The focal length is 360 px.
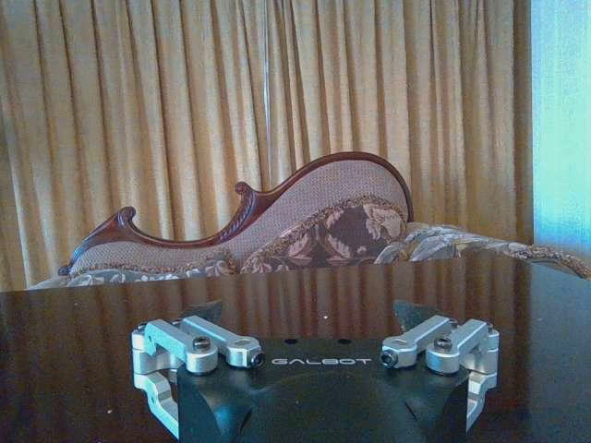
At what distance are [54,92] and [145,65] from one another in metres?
0.57

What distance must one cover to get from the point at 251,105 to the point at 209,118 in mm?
270

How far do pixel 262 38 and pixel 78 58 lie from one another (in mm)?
1100

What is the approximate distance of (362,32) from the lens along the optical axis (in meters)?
2.22

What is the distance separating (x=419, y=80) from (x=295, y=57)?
786mm

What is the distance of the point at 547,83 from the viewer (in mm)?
1751

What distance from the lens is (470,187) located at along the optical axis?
2.30 metres

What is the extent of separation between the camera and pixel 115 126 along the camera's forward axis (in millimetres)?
2179

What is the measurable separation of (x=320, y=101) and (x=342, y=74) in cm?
21.3

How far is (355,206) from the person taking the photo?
1.49 meters

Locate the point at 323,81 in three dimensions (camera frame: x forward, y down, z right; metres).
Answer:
(2.235, -0.884, 0.203)

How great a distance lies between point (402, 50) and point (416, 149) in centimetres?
61.1

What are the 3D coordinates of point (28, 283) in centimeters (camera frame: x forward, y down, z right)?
(218.7, 36.5, -160.4)

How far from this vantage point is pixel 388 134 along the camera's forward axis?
2.28 metres

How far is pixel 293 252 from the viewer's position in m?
1.48

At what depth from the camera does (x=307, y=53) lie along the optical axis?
7.222 feet

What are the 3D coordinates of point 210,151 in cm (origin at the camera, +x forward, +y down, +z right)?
(221.9, -44.4, -49.6)

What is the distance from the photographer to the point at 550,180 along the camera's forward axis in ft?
5.83
